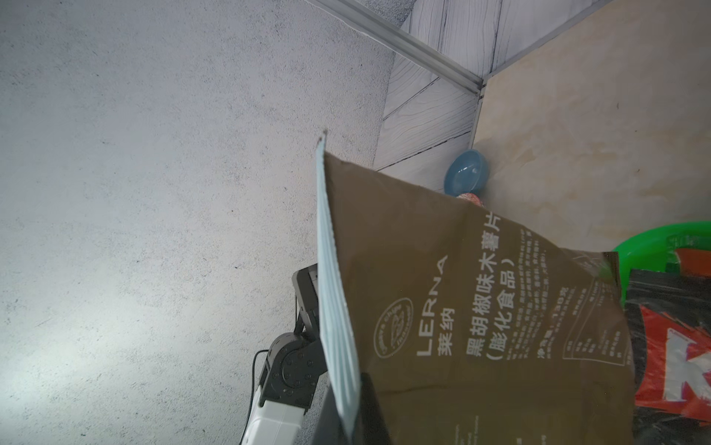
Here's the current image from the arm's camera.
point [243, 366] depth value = 573 mm
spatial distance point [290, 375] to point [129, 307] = 444 mm
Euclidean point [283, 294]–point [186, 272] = 207 mm
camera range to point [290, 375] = 273 mm
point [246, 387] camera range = 574 mm
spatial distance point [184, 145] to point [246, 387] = 509 mm
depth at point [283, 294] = 590 mm
